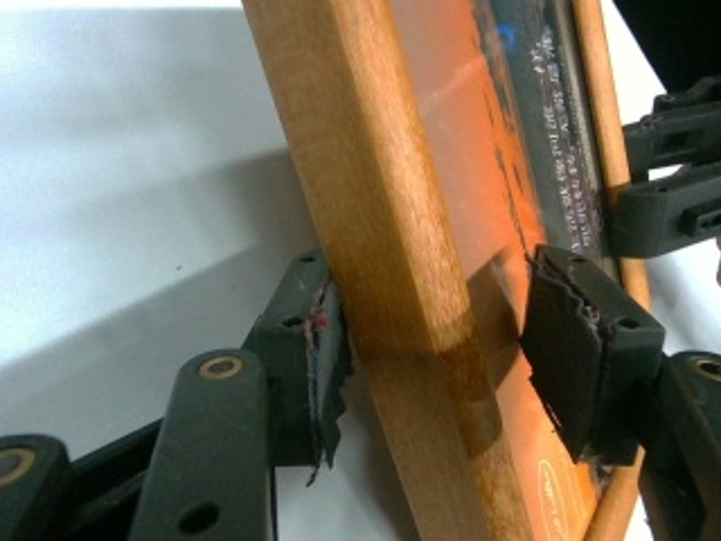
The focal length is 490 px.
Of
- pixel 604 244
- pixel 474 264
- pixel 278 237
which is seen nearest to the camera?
pixel 474 264

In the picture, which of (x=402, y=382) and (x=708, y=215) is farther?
(x=708, y=215)

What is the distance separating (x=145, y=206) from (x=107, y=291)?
0.071ft

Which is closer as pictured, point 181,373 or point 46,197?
point 181,373

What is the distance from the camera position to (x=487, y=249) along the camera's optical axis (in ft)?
0.311

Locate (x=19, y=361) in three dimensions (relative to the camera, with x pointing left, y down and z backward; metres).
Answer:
(0.059, 0.016, -0.088)

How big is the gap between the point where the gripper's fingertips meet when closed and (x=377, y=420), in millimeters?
40

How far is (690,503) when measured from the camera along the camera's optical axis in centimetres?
6.2

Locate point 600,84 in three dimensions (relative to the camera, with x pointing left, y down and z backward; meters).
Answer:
(-0.077, -0.059, -0.151)

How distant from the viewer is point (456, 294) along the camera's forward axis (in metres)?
0.076

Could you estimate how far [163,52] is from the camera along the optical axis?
0.421 ft

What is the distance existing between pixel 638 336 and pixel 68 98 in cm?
12.1

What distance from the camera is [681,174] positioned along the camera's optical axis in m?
0.146

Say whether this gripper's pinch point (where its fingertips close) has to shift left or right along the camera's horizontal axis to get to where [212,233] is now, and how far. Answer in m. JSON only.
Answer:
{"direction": "left", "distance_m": 0.052}

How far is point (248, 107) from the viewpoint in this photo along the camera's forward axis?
0.454ft

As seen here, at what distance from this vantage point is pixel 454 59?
3.67 inches

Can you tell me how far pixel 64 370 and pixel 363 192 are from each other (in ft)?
0.211

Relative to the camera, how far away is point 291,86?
74mm

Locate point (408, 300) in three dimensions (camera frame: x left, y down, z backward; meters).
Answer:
(-0.008, 0.005, -0.076)

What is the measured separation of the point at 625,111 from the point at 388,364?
0.331 meters

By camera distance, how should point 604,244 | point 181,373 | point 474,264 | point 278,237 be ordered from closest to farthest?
point 181,373
point 474,264
point 278,237
point 604,244

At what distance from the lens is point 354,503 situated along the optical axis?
11.4cm

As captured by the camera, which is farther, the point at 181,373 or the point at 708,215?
the point at 708,215

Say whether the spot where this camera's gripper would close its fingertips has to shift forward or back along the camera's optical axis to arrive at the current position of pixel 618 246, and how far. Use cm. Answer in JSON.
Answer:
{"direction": "forward", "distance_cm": 4.2}

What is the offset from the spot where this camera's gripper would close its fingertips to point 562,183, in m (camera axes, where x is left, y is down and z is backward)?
(-0.041, -0.027, -0.026)

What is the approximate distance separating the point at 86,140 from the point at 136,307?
38mm

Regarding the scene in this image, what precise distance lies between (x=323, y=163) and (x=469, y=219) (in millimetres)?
32
